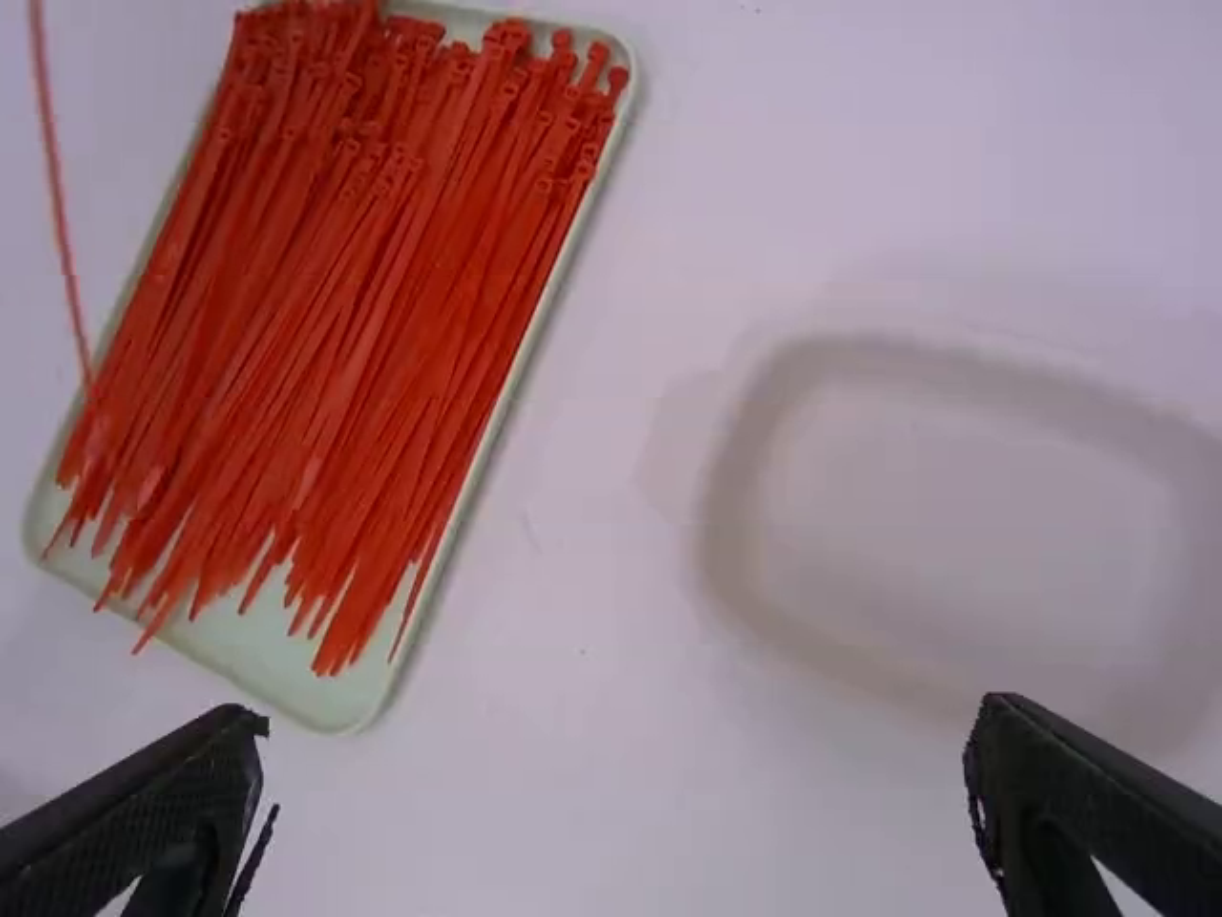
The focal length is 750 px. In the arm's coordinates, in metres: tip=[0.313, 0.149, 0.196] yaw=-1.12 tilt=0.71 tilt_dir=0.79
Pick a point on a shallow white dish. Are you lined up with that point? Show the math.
Shallow white dish: pixel (955, 518)
Where the gripper would land, going straight down: (775, 663)
Error right in the picture: about 0.075 m
Error up in the picture: about 0.056 m
Picture right, in the arm's axes = (cos(yaw), sin(yaw)) = (cos(-1.12), sin(-1.12)) = (0.436, -0.900)
Picture up, in the arm's axes = (-sin(yaw), cos(yaw)) = (0.900, 0.436)
Move = error right * picture right + error up * picture up = 0.075 * (0.436, -0.900) + 0.056 * (0.900, 0.436) = (0.083, -0.043) m
New position = tip + move = (0.313, 0.149) + (0.083, -0.043) = (0.396, 0.106) m
Distance to move = sqrt(0.083^2 + (-0.043)^2) = 0.093 m
Lined up (within 0.02 m)? 0.093 >= 0.02, so no
